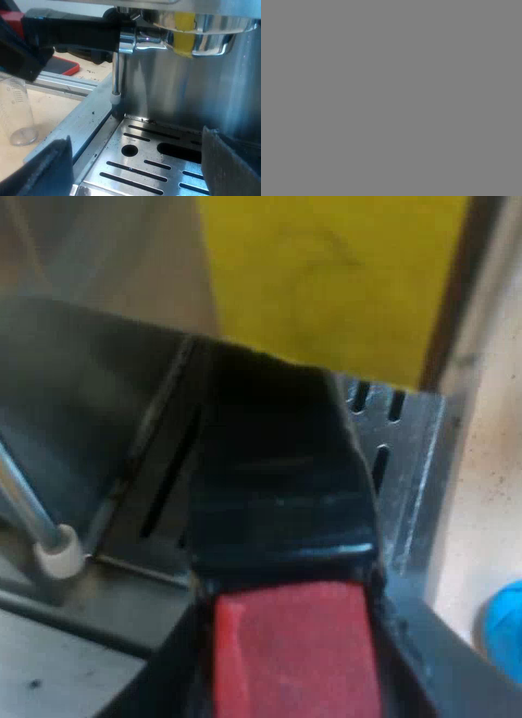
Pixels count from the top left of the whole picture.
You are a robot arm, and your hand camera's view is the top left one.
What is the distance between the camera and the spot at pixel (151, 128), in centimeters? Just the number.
31.4

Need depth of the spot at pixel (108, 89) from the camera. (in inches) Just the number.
15.9

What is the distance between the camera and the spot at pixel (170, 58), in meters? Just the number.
0.275

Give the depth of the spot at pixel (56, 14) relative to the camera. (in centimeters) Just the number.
21.5

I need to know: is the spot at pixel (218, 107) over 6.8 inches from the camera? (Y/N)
Y

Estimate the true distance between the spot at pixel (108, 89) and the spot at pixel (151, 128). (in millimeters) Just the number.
123

